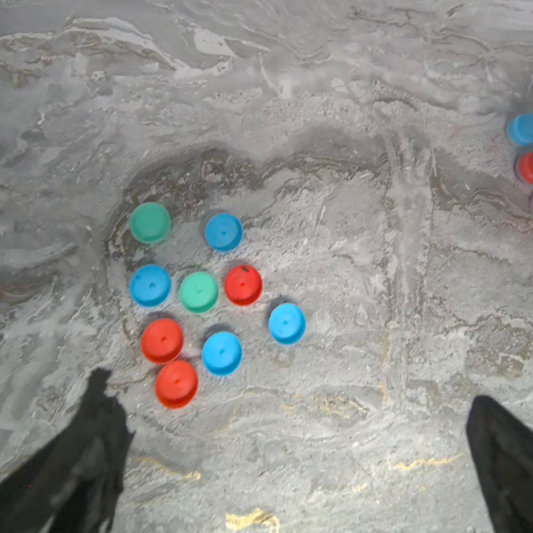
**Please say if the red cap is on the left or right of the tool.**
Hmm, left.

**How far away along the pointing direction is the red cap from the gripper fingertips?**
Around 9.8 cm forward.

